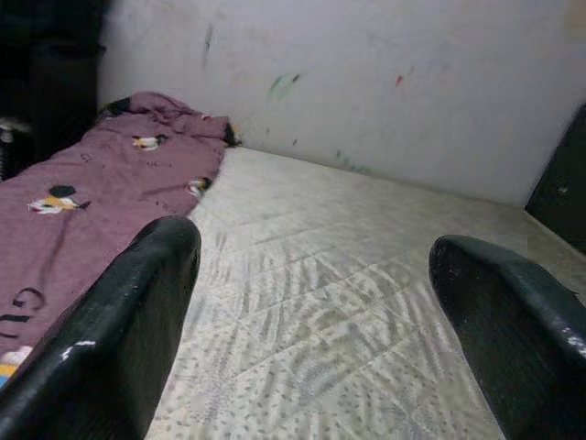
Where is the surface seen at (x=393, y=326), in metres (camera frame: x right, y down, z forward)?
(0.184, 0.200, 0.700)

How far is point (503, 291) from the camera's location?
7.2 cm

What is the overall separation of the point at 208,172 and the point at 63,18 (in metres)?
0.561

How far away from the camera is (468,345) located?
0.280 ft

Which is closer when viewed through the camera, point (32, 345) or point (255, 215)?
point (32, 345)

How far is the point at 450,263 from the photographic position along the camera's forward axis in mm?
93

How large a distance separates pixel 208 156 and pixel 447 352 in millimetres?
881

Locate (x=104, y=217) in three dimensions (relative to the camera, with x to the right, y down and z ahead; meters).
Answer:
(-0.392, -0.005, 0.766)

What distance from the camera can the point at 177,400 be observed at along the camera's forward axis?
481mm

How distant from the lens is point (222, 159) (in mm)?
1267

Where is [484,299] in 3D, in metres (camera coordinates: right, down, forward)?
(0.040, 0.017, 0.078)

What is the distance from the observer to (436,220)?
1.237 meters

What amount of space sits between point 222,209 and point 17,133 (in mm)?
710

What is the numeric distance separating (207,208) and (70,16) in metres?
0.667

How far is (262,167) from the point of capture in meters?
1.307

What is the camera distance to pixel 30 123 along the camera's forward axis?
111.2 cm

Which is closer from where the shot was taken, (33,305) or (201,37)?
(33,305)

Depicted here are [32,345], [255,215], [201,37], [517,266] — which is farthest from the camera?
[201,37]

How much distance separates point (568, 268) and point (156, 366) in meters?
1.383

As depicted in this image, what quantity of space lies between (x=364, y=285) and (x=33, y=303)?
0.589 metres

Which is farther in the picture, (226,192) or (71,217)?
(226,192)

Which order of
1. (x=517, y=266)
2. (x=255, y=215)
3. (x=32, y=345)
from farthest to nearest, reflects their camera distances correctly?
1. (x=255, y=215)
2. (x=32, y=345)
3. (x=517, y=266)

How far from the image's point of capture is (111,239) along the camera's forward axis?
0.704 meters
